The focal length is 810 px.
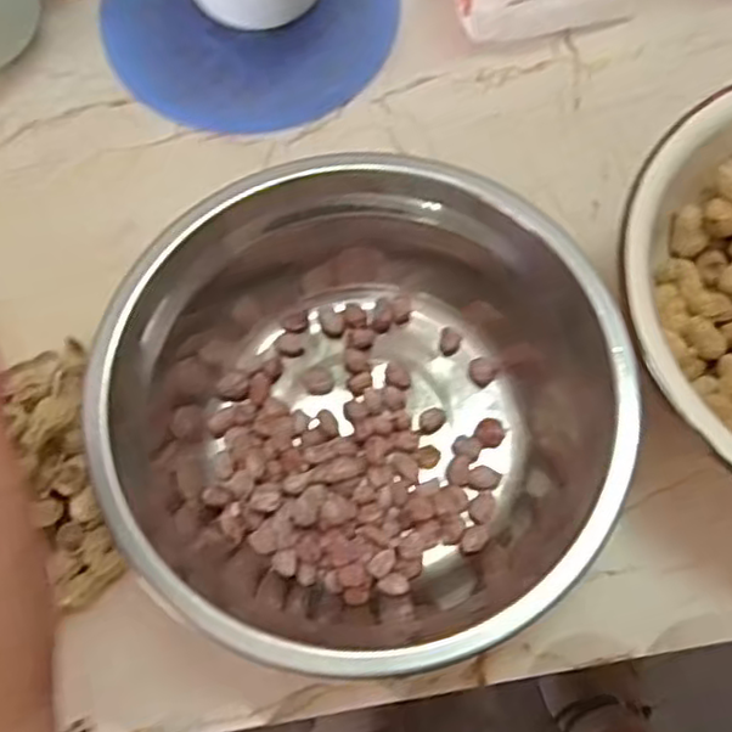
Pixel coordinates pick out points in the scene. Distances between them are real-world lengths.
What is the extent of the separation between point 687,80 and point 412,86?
0.139 m

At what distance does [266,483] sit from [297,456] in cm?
1.7

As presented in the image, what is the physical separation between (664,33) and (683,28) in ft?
0.039

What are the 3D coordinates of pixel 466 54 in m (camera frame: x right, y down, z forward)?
(0.052, -0.161, 0.424)

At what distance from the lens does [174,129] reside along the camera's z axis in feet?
1.350

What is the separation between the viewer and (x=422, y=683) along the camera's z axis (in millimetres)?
309

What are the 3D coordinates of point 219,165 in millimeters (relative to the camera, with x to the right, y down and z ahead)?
(-72, -98, 403)

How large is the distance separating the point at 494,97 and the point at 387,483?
210mm

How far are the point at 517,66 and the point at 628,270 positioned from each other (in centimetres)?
16.6

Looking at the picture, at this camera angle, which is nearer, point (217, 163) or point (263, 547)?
point (263, 547)

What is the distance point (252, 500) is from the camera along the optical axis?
12.81 inches

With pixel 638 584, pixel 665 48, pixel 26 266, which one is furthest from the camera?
pixel 665 48

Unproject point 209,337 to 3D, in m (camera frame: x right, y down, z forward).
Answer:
(-0.073, -0.013, 0.383)

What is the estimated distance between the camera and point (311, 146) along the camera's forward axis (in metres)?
0.407

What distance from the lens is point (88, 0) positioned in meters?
0.441

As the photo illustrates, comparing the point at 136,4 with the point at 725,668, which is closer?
the point at 136,4

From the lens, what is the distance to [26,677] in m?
0.205

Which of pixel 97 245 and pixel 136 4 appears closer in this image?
pixel 97 245

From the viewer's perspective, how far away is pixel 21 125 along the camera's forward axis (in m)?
0.415

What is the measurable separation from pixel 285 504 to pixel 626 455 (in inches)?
5.36

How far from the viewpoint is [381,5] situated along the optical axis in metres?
0.433

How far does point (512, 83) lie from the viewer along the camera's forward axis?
1.369 feet

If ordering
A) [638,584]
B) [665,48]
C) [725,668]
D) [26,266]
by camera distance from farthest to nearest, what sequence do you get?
1. [725,668]
2. [665,48]
3. [26,266]
4. [638,584]
